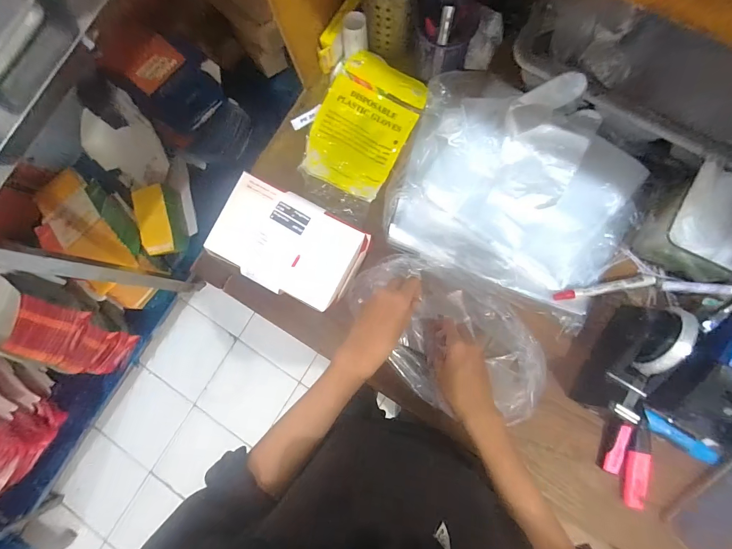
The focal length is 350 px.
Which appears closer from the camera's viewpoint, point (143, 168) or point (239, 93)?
point (143, 168)

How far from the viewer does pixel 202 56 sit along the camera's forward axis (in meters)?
1.171

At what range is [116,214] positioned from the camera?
120.8 centimetres

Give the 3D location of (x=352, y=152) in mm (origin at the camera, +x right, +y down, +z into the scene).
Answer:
(-22, -195, 560)

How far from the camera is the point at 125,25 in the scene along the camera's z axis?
1.103 m

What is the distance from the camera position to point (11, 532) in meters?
1.207

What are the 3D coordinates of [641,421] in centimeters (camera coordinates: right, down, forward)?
(33.6, 17.9, 42.6)

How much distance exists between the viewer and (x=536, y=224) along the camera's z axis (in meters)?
0.521

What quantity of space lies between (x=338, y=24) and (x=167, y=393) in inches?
56.90

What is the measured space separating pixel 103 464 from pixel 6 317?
2.456 ft

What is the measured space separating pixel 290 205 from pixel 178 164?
3.461 ft

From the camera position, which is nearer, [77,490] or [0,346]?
[0,346]

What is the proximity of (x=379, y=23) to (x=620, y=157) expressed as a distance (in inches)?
15.82

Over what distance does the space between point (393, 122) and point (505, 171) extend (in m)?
0.192

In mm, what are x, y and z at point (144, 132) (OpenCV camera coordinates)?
(-783, -504, 1238)

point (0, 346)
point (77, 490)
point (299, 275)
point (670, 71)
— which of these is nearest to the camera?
point (299, 275)

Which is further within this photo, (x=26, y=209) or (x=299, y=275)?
(x=26, y=209)

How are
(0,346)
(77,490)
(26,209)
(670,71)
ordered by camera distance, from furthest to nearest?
(77,490) → (26,209) → (0,346) → (670,71)

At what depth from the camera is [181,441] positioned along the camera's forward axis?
4.556 feet

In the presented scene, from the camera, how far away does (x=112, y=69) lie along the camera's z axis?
3.766 feet

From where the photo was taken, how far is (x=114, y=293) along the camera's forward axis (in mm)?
1211

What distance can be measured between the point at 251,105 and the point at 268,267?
1307mm

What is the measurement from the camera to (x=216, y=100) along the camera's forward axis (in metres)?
1.218
